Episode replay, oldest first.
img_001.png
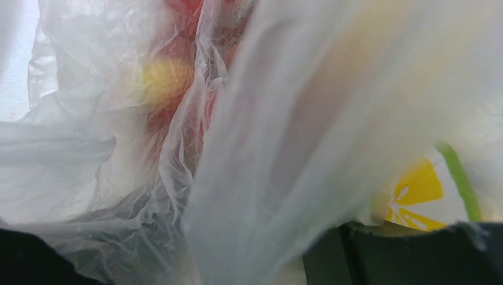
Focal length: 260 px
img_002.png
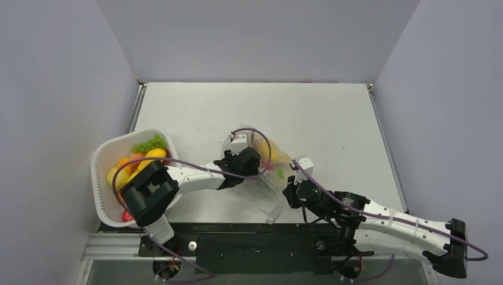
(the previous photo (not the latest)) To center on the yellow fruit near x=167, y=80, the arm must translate left.
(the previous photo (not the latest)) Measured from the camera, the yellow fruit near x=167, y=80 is 16.1 cm away.
